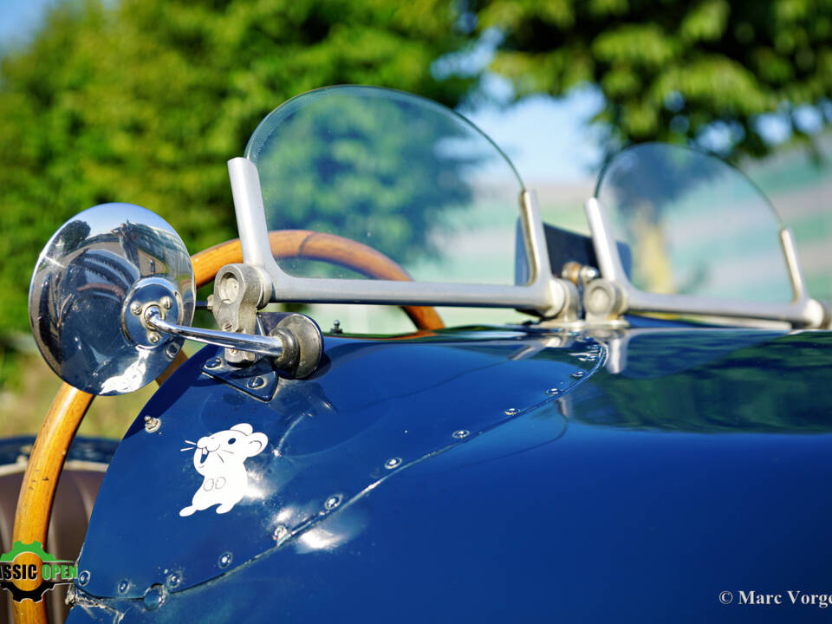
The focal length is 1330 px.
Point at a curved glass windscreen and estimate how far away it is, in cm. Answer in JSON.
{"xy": [391, 185], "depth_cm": 159.0}
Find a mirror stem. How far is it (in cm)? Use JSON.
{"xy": [217, 336], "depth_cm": 114.5}
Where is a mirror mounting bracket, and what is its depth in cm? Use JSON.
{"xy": [239, 304], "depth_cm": 123.1}
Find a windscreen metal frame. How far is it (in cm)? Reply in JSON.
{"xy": [394, 292], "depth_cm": 139.5}
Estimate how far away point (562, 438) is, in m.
1.122
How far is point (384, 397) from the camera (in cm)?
120.1
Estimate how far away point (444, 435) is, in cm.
114.3
